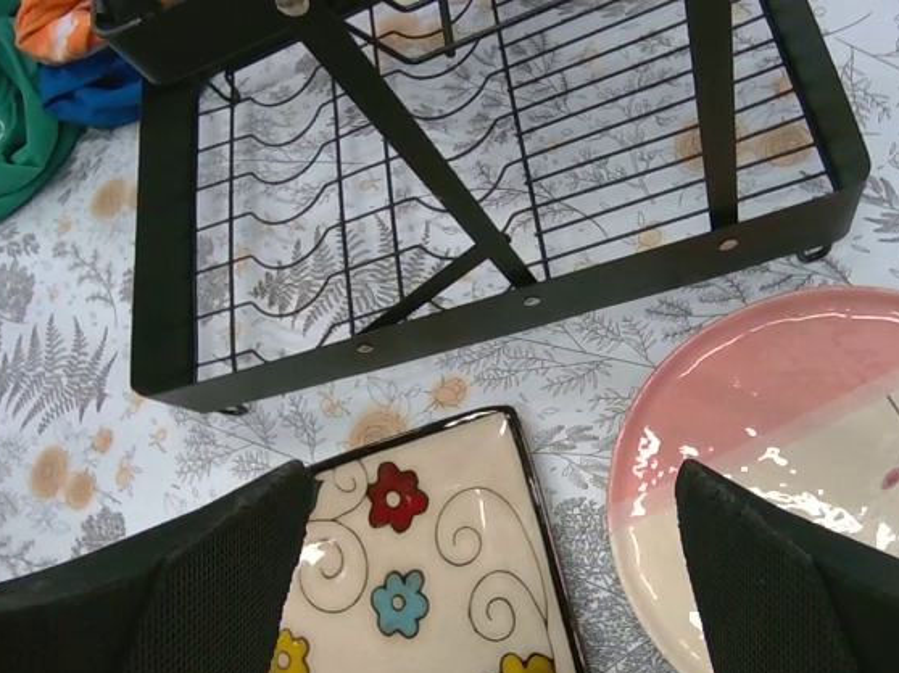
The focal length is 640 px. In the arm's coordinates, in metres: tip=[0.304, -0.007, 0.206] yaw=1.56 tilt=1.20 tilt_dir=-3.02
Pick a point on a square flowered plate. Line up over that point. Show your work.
Square flowered plate: at (426, 656)
Where the gripper would land: (618, 536)
Error right in the image ≈ -0.105 m
Error up in the image ≈ -0.060 m
Image right, in the arm's axes = (cos(yaw), sin(yaw)) = (cos(1.56), sin(1.56)) = (0.011, 1.000)
Image up, in the arm's axes = (-sin(yaw), cos(yaw)) = (-1.000, 0.011)
Move = error right × image right + error up × image up = -0.105 × (0.011, 1.000) + (-0.060) × (-1.000, 0.011) = (0.059, -0.106) m
New position = tip + move = (0.304, -0.007) + (0.059, -0.106) = (0.363, -0.113) m
Distance to move = √(0.059² + (-0.106)²) = 0.121 m
Already lined up (within 0.02 m)? 0.121 ≥ 0.02, so no
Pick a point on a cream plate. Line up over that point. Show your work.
Cream plate: at (853, 403)
Where the gripper would land: (618, 536)
Error right in the image ≈ 0.113 m
Error up in the image ≈ 0.057 m
Image right, in the arm's axes = (cos(yaw), sin(yaw)) = (cos(1.56), sin(1.56)) = (0.011, 1.000)
Image up, in the arm's axes = (-sin(yaw), cos(yaw)) = (-1.000, 0.011)
Move = error right × image right + error up × image up = 0.113 × (0.011, 1.000) + 0.057 × (-1.000, 0.011) = (-0.056, 0.114) m
New position = tip + move = (0.304, -0.007) + (-0.056, 0.114) = (0.248, 0.107) m
Distance to move = √((-0.056)² + 0.114²) = 0.127 m
Already lined up (within 0.02 m)? 0.127 ≥ 0.02, so no
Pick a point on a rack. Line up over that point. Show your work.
Rack: at (426, 177)
Where the gripper would land: (618, 536)
Error right in the image ≈ -0.036 m
Error up in the image ≈ 0.112 m
Image right, in the arm's axes = (cos(yaw), sin(yaw)) = (cos(1.56), sin(1.56)) = (0.011, 1.000)
Image up, in the arm's axes = (-sin(yaw), cos(yaw)) = (-1.000, 0.011)
Move = error right × image right + error up × image up = -0.036 × (0.011, 1.000) + 0.112 × (-1.000, 0.011) = (-0.112, -0.035) m
New position = tip + move = (0.304, -0.007) + (-0.112, -0.035) = (0.192, -0.042) m
Distance to move = √((-0.112)² + (-0.035)²) = 0.117 m
Already lined up (within 0.02 m)? 0.117 ≥ 0.02, so no
